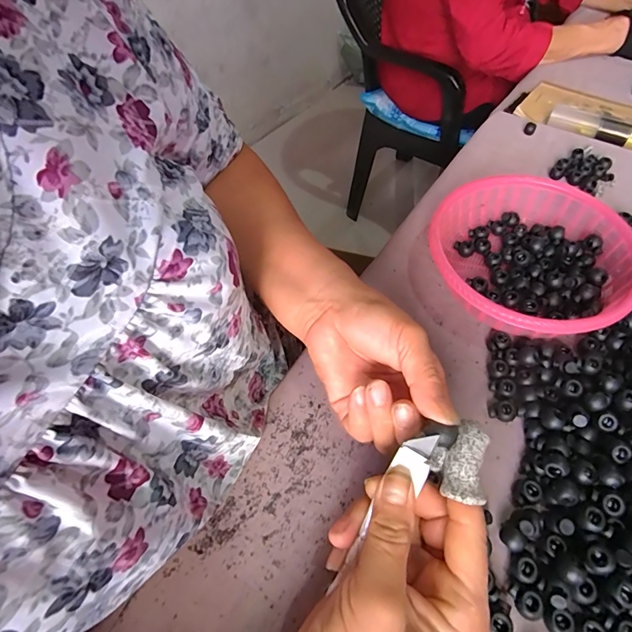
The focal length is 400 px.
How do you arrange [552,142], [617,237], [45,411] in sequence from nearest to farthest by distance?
[45,411]
[617,237]
[552,142]

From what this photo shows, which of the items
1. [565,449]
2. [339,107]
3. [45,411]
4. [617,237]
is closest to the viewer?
[45,411]

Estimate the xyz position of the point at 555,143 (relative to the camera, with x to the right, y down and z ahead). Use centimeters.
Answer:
(30.3, -21.7, 46.4)

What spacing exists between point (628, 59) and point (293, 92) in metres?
1.145

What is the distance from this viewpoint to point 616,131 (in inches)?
17.74

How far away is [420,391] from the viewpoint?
220 millimetres

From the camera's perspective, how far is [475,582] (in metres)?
0.183

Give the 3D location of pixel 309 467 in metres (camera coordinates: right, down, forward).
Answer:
(-0.003, 0.105, 0.288)

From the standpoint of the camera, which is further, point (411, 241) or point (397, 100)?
point (397, 100)

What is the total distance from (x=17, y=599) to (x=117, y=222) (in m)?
0.148

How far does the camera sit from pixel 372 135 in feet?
3.205

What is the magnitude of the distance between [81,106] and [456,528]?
10.17 inches

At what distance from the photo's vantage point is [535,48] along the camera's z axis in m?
0.591

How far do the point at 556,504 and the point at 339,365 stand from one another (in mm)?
165

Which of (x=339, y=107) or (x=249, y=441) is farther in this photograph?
(x=339, y=107)

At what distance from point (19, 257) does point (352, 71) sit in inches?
72.01

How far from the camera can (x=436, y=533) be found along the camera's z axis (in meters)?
0.212

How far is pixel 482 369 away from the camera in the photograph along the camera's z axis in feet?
1.018

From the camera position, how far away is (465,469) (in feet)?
0.653

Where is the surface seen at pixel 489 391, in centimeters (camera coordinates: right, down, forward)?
(13.4, 5.8, 29.7)

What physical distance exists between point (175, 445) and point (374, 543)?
12.2cm

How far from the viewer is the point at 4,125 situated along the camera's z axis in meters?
0.162

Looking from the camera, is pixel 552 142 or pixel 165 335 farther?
pixel 552 142
